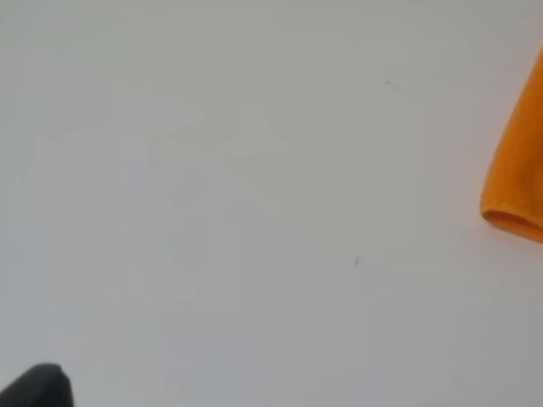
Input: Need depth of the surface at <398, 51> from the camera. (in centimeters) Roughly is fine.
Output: 57 cm
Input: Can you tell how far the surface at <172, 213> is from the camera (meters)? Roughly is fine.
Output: 0.48 m
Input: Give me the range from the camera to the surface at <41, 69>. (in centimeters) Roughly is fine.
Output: 57 cm
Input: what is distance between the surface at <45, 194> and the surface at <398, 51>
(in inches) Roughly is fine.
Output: 11 in
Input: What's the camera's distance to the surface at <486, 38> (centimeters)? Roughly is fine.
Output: 57 cm
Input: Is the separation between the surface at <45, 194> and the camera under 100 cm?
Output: yes
